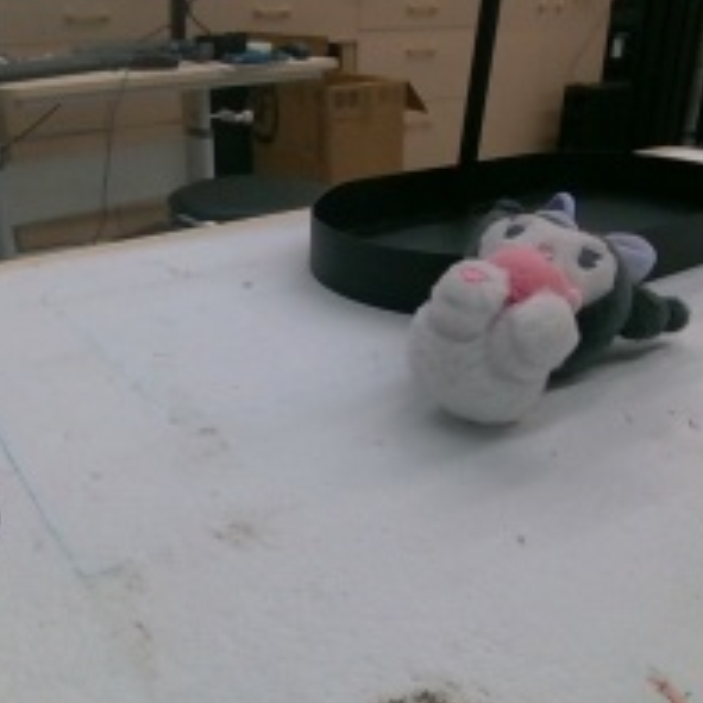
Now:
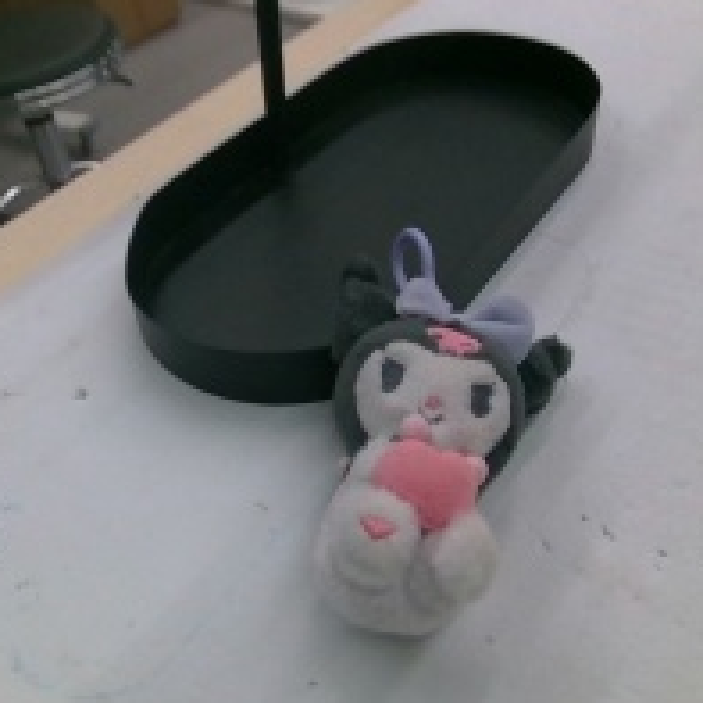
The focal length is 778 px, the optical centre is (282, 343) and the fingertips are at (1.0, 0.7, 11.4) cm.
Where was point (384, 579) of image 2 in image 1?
[469, 319]
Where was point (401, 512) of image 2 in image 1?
[496, 273]
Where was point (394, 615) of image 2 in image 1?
[470, 371]
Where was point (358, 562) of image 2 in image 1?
[449, 298]
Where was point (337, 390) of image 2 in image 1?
[466, 250]
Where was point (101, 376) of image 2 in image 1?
[268, 279]
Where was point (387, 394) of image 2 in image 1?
[506, 240]
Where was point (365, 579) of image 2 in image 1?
[452, 318]
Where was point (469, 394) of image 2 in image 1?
[578, 252]
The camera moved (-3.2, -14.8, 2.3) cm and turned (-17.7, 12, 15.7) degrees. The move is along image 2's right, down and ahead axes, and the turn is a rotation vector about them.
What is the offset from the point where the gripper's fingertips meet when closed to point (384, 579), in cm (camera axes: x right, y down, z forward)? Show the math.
In image 1: (469, 319)
Lens distortion: small
Without the rotation = (469, 319) rotated by (17.7, -12, -15.7) degrees = (262, 44)
Disparity in y = 44 - 579 = -535 px
Pixels from centre = 44 - 343 = -299 px
Depth = (focal length * move down - pixels from centre * move ahead) / disparity = (778 * (-14.8) - (-299) * 2.3) / (-535) = (-11514.4 - (-687.7)) / (-535) = -10826.7 / (-535) = 20.2 cm
Right of the camera = (x - centre x) * depth / focal length = (384 - 282) * 20.2 / 778 = 2.6 cm
Down from the camera = (y - centre y) * depth / focal length = (579 - 343) * 20.2 / 778 = 6.1 cm
Offset = (right, down, depth) - fingertips = (2.6, 6.1, 20.2) - (1.0, 0.7, 11.4) = (1.6, 5.4, 8.8) cm
Between the fingers? no
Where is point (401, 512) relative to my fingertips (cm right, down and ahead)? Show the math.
In image 1: (496, 273)
Lens distortion: small
Without the rotation = (496, 273) rotated by (17.7, -12, -15.7) degrees = (277, -14)
Disparity in y = -14 - 512 = -526 px
Pixels from centre = -14 - 343 = -357 px
Depth = (focal length * move down - pixels from centre * move ahead) / disparity = (778 * (-14.8) - (-357) * 2.3) / (-526) = (-11514.4 - (-821.1)) / (-526) = -10693.3 / (-526) = 20.3 cm
Right of the camera = (x - centre x) * depth / focal length = (401 - 282) * 20.3 / 778 = 3.1 cm
Down from the camera = (y - centre y) * depth / focal length = (512 - 343) * 20.3 / 778 = 4.4 cm
Offset = (right, down, depth) - fingertips = (3.1, 4.4, 20.3) - (1.0, 0.7, 11.4) = (2.1, 3.7, 8.9) cm
Between the fingers? no
